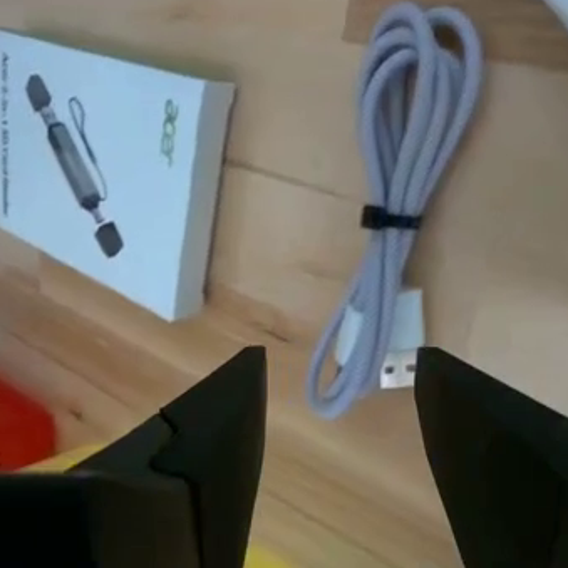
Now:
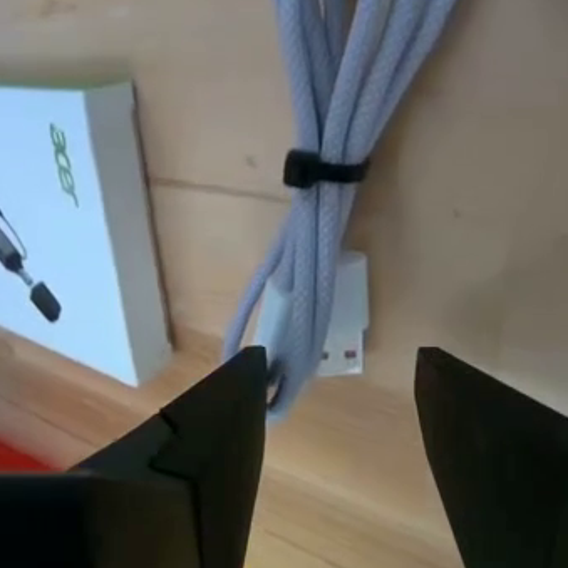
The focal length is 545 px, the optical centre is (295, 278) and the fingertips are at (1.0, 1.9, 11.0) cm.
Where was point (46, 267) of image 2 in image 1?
[120, 210]
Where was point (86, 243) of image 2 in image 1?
[166, 196]
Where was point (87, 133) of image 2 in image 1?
[198, 112]
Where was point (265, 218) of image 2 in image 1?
[315, 206]
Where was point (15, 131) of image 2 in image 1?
[133, 99]
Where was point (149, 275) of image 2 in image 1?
[205, 234]
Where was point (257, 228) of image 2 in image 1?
[305, 213]
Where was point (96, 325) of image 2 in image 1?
[150, 265]
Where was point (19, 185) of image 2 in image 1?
[120, 140]
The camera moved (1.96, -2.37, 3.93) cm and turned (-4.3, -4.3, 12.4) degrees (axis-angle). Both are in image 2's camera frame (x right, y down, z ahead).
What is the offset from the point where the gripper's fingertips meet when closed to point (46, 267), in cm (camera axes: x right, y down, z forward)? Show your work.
In image 1: (120, 210)
Lens distortion: small
Corrected for the turn = (120, 210) rotated by (4.3, 4.3, -12.4) degrees = (148, 205)
Disparity in x = 148 - 46 = 102 px
Pixels from centre = 148 - 295 = -147 px
Depth = (focal length * move right - pixels from centre * move ahead) / disparity = (545 * 1.96 - (-147) * 3.93) / 102 = (1068.2 - (-577.71)) / 102 = 1645.91 / 102 = 16.1 cm
Right of the camera = (x - centre x) * depth / focal length = (46 - 295) * 16.1 / 545 = -7.4 cm
Down from the camera = (y - centre y) * depth / focal length = (267 - 278) * 16.1 / 545 = -0.3 cm
From the fingertips = (right, down, depth) - fingertips = (-7.4, -0.3, 16.1) - (1.0, 1.9, 11.0) = (-8.4, -2.2, 5.1) cm
Would the fingertips close on that exact spot? no
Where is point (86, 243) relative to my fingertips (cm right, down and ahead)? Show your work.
In image 1: (166, 196)
Lens distortion: small
Corrected for the turn = (166, 196) rotated by (4.3, 4.3, -12.4) degrees = (188, 181)
Disparity in x = 188 - 86 = 102 px
Pixels from centre = 188 - 295 = -107 px
Depth = (focal length * move right - pixels from centre * move ahead) / disparity = (545 * 1.96 - (-107) * 3.93) / 102 = (1068.2 - (-420.51)) / 102 = 1488.71 / 102 = 14.6 cm
Right of the camera = (x - centre x) * depth / focal length = (86 - 295) * 14.6 / 545 = -5.6 cm
Down from the camera = (y - centre y) * depth / focal length = (243 - 278) * 14.6 / 545 = -0.9 cm
From the fingertips = (right, down, depth) - fingertips = (-5.6, -0.9, 14.6) - (1.0, 1.9, 11.0) = (-6.6, -2.8, 3.6) cm
Would the fingertips close on that exact spot? no
